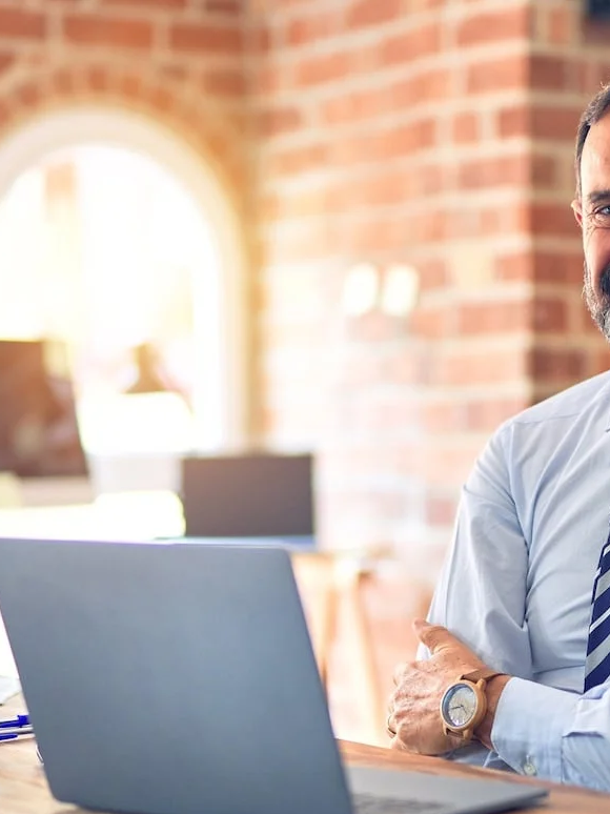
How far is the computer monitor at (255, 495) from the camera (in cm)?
402.3
